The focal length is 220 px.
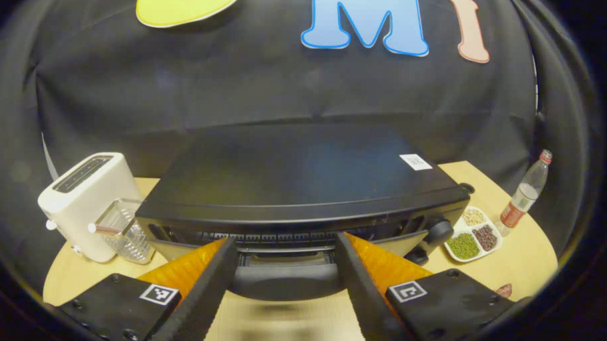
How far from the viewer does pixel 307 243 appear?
16.8cm

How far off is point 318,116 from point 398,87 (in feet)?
0.72

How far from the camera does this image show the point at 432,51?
15.33 inches

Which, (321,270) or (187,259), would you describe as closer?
(187,259)

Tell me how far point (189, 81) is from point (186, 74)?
0.02 meters

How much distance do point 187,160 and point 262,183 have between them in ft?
0.39

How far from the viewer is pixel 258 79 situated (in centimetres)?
40.7

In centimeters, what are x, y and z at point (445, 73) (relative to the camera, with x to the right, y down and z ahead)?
(39.4, -27.6, 42.5)

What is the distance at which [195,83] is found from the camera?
0.39 meters

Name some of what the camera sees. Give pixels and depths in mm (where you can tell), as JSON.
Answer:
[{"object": "electric oven", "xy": [294, 195], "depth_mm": 188}, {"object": "white toaster", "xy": [84, 203]}, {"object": "clear measuring cup", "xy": [121, 229]}, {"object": "round knob", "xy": [438, 231], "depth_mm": 180}, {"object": "wooden worktop", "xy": [521, 249]}, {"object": "clear bottle", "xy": [523, 195]}]

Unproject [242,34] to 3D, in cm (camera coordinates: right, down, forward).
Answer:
(-12.0, -31.8, 34.4)

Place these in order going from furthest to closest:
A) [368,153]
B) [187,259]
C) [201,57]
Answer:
[201,57], [368,153], [187,259]

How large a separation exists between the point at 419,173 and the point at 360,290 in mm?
175

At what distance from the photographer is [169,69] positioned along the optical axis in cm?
35.8

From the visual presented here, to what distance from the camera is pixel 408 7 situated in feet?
1.05

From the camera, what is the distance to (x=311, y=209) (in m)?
0.17

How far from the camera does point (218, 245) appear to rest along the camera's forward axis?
131 mm

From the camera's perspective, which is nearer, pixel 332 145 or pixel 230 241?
pixel 230 241
